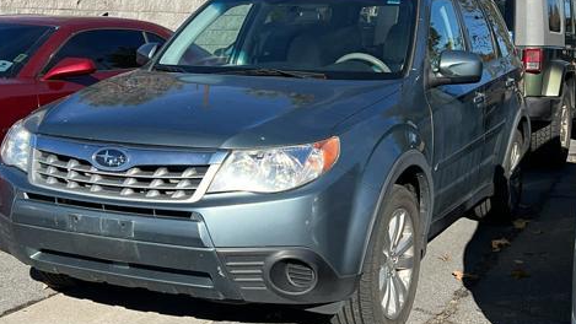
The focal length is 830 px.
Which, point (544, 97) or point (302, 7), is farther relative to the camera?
point (544, 97)

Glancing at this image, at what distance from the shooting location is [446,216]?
16.5 feet

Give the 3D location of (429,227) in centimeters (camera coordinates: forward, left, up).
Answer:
(462, -78, -36)

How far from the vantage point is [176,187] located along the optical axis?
140 inches

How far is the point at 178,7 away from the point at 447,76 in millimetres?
11289

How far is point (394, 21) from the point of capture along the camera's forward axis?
4.90m

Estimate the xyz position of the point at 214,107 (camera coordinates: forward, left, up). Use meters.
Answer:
(3.95, 0.35, 0.26)

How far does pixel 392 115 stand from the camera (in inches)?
163

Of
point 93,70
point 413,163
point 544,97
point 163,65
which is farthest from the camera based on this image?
point 544,97

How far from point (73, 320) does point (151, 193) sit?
120cm

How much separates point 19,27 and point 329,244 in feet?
13.2

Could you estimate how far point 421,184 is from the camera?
444 cm

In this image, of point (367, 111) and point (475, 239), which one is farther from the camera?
point (475, 239)

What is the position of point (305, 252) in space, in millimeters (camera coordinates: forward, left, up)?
(3495, -72, -378)

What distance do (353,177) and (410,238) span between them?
795 mm

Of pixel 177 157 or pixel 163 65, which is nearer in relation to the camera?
pixel 177 157

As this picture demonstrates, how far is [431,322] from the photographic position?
4.50 meters

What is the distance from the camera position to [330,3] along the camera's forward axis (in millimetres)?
5097

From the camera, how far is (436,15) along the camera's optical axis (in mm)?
5159

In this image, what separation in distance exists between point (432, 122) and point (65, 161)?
2.00m

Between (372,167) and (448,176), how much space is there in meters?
1.25

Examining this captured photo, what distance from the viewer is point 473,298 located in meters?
4.91

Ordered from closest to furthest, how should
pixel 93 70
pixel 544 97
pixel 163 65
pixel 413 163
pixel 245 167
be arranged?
pixel 245 167
pixel 413 163
pixel 163 65
pixel 93 70
pixel 544 97
